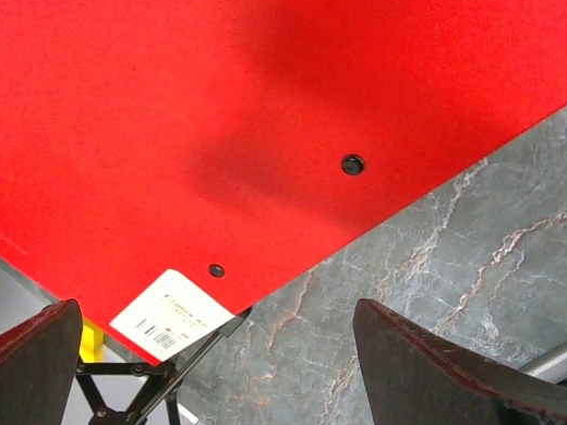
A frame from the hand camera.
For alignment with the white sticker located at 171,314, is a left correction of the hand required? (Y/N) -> Y.
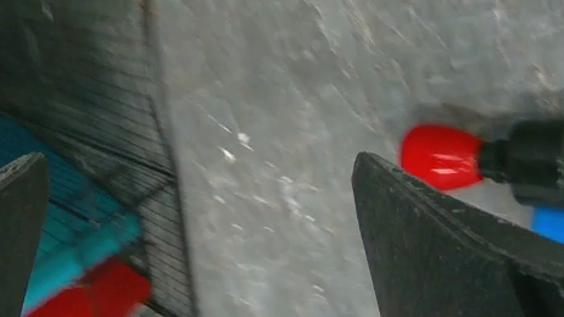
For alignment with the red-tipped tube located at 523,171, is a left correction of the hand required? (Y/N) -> N.
